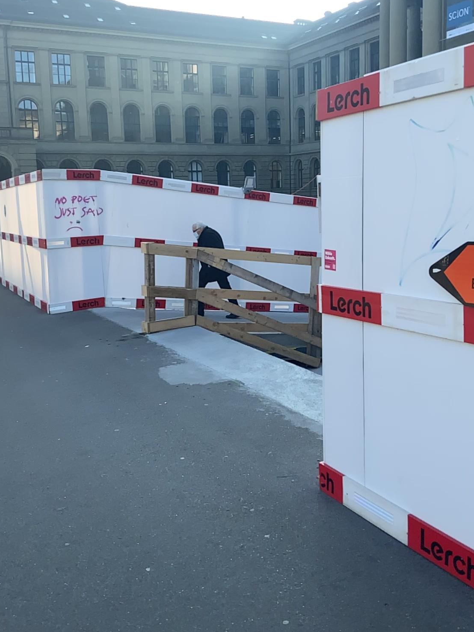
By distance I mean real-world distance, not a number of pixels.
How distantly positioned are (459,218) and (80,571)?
2.15 metres

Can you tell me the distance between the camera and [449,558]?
280 cm

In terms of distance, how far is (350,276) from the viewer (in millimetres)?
3263

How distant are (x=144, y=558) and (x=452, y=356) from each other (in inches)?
62.8

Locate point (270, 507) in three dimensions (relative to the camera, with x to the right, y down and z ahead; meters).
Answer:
(0.17, 0.96, 3.50)

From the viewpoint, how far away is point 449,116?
8.46 feet

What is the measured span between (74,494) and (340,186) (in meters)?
2.15

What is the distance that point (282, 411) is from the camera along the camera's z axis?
16.4 ft

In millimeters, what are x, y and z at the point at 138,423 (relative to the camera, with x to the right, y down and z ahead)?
(-685, 750, 4835)

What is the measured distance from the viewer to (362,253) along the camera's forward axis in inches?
125

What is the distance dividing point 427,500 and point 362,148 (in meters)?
1.59

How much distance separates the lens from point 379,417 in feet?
10.5

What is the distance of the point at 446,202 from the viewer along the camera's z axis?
2637 millimetres

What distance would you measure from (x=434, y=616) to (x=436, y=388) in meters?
0.85

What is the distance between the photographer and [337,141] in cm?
323

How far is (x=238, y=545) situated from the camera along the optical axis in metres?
3.14

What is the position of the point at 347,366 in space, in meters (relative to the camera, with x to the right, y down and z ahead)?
(0.54, 0.24, 3.32)

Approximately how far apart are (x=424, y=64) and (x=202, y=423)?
2932 mm
